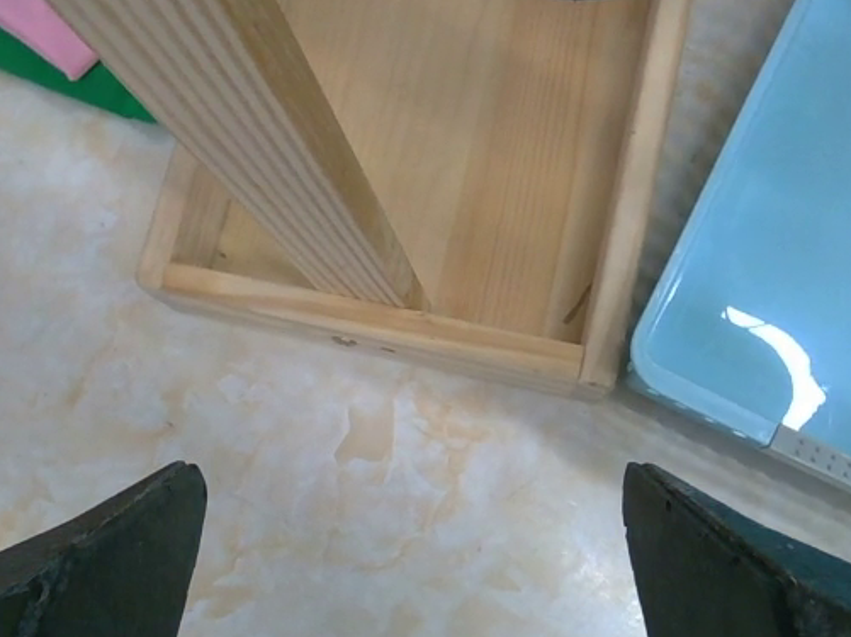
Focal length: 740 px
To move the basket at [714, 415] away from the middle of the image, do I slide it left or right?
Right.
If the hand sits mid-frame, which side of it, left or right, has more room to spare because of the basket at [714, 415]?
Left.
